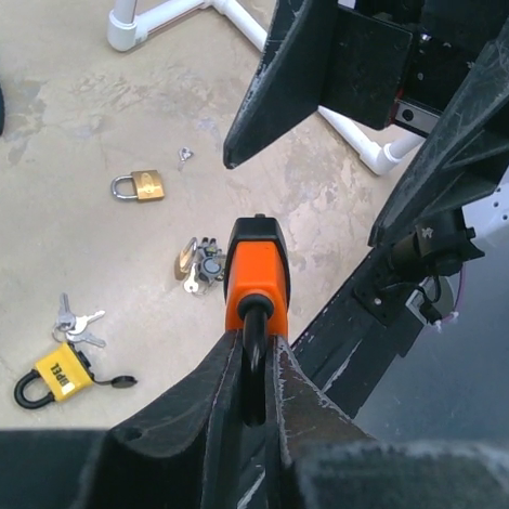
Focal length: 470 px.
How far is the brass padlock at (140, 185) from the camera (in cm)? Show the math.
Real size ~ 5.7 cm
Edges: (112, 185), (161, 185)
Apparent size = 161 - 112 = 49 px
Distance = focal length * real size / apparent size = 470 * 5.7 / 49 = 54.7 cm
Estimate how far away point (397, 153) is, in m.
0.68
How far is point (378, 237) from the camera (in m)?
0.17
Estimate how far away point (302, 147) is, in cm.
68.3
